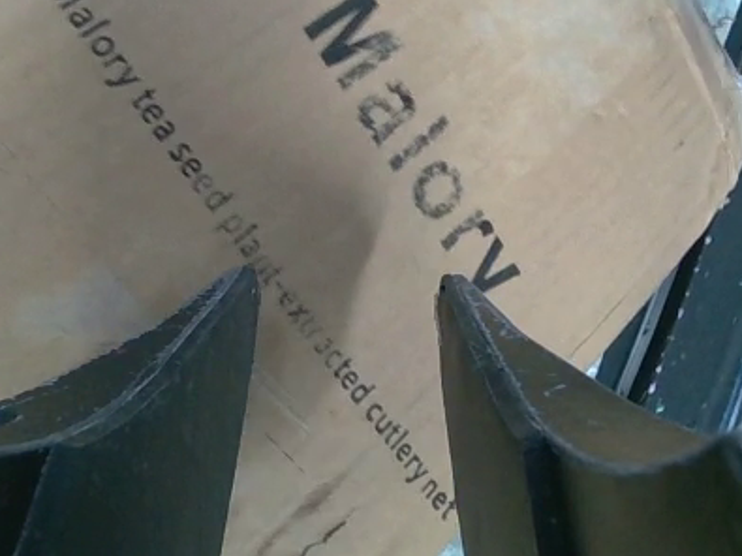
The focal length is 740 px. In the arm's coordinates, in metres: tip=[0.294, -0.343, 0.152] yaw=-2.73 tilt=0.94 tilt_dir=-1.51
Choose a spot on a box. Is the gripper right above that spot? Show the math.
Box: at (371, 46)
Spot straight below the gripper: (298, 270)
Error right in the picture ≈ 0.018 m
Error up in the picture ≈ 0.056 m
Picture right, in the arm's axes = (cos(yaw), sin(yaw)) = (cos(-2.73), sin(-2.73)) = (-0.916, -0.400)
Picture up, in the arm's axes = (-sin(yaw), cos(yaw)) = (0.400, -0.916)
Move = error right × picture right + error up × picture up = 0.018 × (-0.916, -0.400) + 0.056 × (0.400, -0.916) = (0.006, -0.058) m
Target = tip + move = (0.294, -0.343) + (0.006, -0.058) = (0.300, -0.401) m
Distance to move = √(0.006² + (-0.058)²) = 0.058 m
Lined up (within 0.02 m)? 0.058 ≥ 0.02, so no
